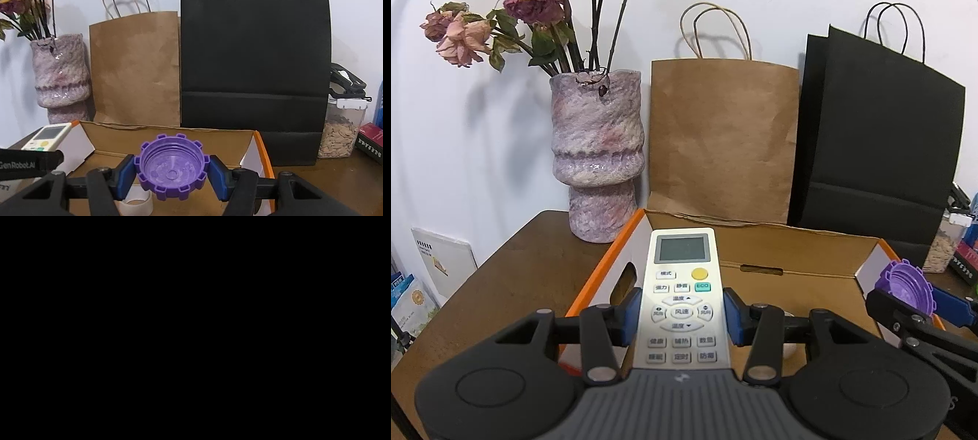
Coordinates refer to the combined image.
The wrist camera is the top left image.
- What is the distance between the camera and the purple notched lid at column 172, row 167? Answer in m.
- 0.145 meters.
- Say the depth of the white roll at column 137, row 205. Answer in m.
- 0.241 meters.
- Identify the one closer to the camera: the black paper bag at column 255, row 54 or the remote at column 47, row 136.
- The remote.
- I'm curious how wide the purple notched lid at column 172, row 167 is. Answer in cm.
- 4.6 centimeters.
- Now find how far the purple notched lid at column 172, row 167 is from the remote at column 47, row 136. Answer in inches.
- 6.4 inches.
